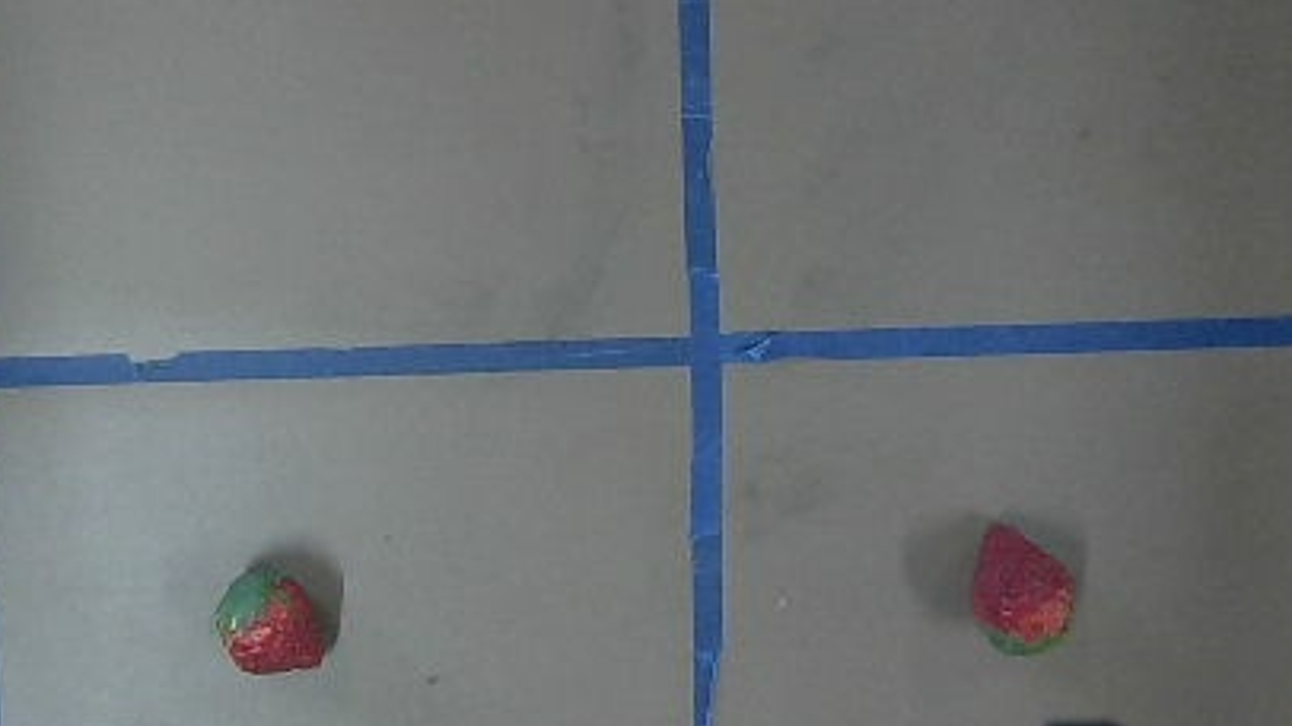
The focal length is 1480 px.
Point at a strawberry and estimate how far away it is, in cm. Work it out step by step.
Pixel: (1019, 581)
Opposite edges: (1009, 650), (1036, 545)
Size in the image = √((1036 − 1009)² + (650 − 545)²) = 108 px
True size ≈ 3.4 cm
Depth = focal length × true size / size in the image = 1480 × 3.4 / 108 = 46.6 cm
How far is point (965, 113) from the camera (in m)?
0.47
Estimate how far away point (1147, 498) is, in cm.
48.5
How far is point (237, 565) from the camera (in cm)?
49.2
